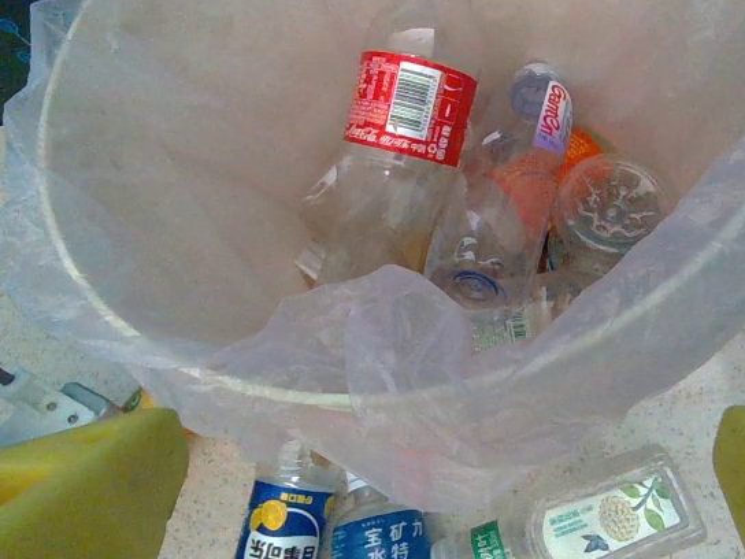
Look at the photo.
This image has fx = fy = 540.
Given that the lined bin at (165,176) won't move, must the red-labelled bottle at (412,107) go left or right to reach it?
Left.
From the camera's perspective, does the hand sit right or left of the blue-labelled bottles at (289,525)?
Right.
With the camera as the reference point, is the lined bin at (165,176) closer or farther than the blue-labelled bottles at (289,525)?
Closer.
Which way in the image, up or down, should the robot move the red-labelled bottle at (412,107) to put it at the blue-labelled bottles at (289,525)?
Down.
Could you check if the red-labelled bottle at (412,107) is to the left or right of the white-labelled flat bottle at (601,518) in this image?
Left.
